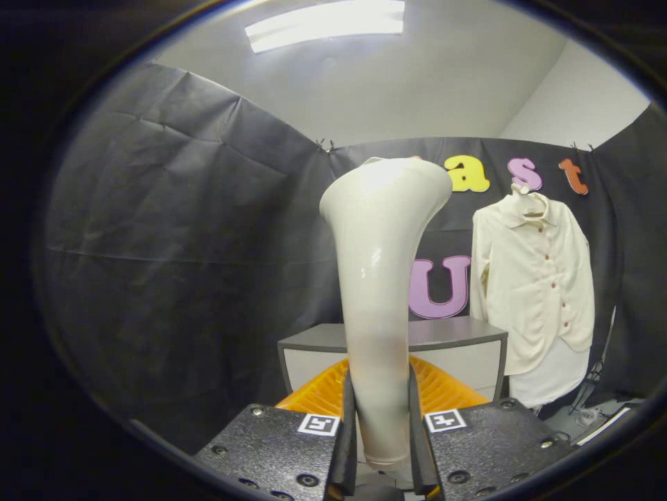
How far away from the viewer does the orange ribbed tray at pixel (322, 393) sit? Use a full sentence. The orange ribbed tray at pixel (322, 393) appears at a camera distance of 3.7 inches.
Less than 30 inches between the lens and the point at (358, 116)? Return a boolean. false
What's the distance from my viewpoint to the grey-topped cabinet at pixel (454, 341)? Use a full sentence. In this image, the depth of the grey-topped cabinet at pixel (454, 341) is roughly 14.4 inches.
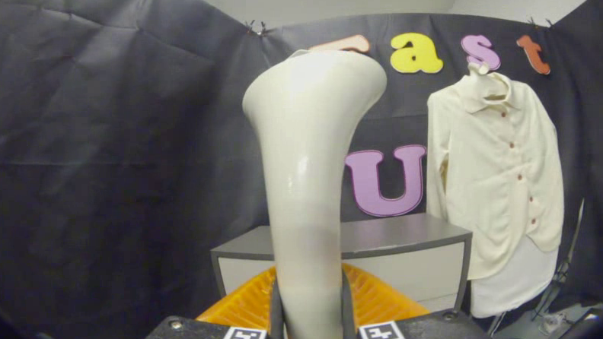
How far away from the viewer does the point at (197, 86) sit? Use a full sentence. The point at (197, 86) appears at a camera distance of 25.8 inches.
Less than 9.6 inches between the lens and the point at (141, 121)? Return a boolean. false
What's the distance from my viewpoint to the point at (285, 4)? Use a full sentence. In this image, the depth of the point at (285, 4) is roughly 59.6 inches.
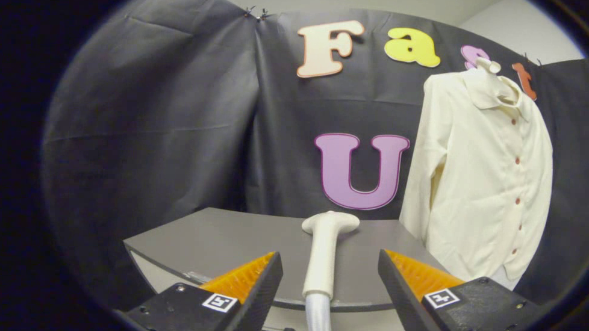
How far away from the viewer does the point at (173, 214) sit? Use a full sentence. The point at (173, 214) appears at a camera distance of 17.5 inches.
Less than 6.3 inches between the lens and the grey table at pixel (215, 237)? Return a boolean. false
What's the distance from my viewpoint to the hanging cream shirt at pixel (486, 177)? Use a full sentence. In this image, the depth of the hanging cream shirt at pixel (486, 177) is roughly 9.0 inches.
